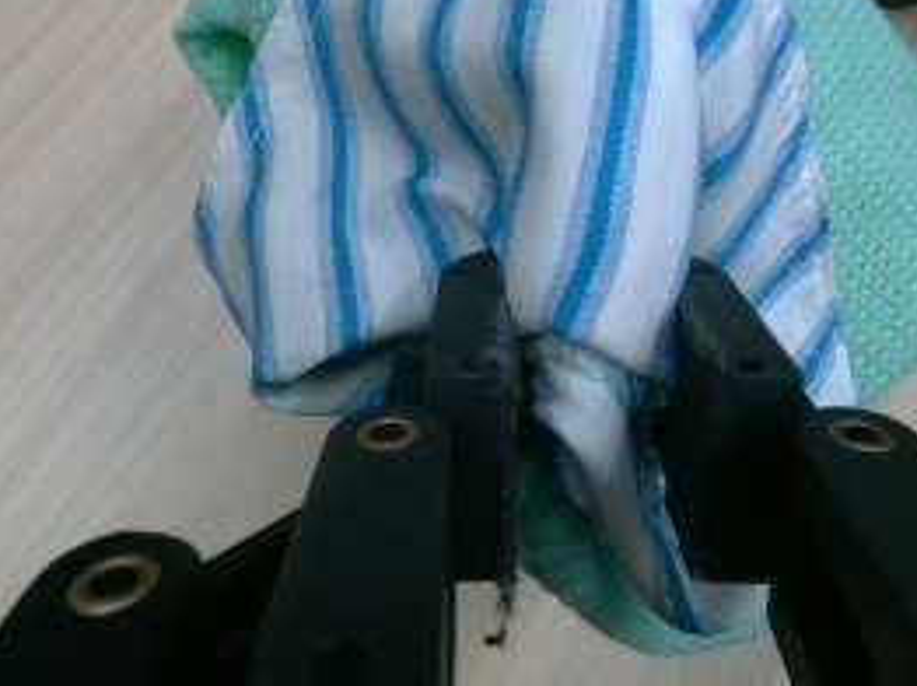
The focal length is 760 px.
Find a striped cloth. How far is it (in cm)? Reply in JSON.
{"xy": [523, 96], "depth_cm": 8.9}
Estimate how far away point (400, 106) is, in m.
0.098
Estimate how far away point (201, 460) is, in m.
0.205
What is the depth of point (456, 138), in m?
0.097
